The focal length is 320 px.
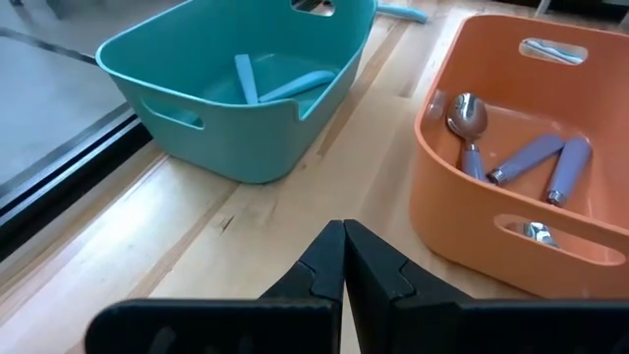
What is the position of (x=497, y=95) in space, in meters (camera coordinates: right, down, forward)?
(0.165, -0.077, 0.288)

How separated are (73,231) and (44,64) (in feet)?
8.23

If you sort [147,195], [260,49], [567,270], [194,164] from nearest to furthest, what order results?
1. [567,270]
2. [147,195]
3. [194,164]
4. [260,49]

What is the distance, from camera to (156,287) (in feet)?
0.60

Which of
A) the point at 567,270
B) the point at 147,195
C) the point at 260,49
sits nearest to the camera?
the point at 567,270

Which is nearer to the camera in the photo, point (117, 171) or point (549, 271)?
point (549, 271)

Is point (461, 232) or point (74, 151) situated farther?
point (74, 151)

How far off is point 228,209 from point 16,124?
2.04 m

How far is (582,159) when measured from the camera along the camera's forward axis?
9.63 inches

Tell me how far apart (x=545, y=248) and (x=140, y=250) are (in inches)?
8.71

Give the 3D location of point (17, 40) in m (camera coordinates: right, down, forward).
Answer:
(-2.086, -0.971, 2.202)

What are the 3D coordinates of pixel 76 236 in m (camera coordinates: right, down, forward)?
(-0.156, 0.036, 0.204)

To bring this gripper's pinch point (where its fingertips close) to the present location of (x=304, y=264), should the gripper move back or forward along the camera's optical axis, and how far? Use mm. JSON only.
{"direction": "back", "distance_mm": 38}

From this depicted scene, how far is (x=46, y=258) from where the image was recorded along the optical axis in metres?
0.19

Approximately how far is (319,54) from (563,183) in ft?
0.81

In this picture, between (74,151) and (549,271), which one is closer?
(549,271)

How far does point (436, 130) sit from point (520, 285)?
138 mm

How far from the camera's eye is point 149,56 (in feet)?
0.79

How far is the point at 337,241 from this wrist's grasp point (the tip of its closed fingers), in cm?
2.4

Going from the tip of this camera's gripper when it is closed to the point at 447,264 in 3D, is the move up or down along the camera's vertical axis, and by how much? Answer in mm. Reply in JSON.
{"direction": "down", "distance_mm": 32}

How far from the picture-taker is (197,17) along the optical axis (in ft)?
0.90

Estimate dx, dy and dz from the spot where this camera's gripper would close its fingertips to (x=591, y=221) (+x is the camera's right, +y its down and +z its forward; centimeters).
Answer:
(9.3, -0.3, 0.9)

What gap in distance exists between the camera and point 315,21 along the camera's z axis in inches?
12.56

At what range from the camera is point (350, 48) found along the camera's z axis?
0.31m

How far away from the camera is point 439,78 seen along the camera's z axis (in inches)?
7.52

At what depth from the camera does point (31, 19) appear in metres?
2.45

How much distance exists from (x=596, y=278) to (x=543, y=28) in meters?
0.20
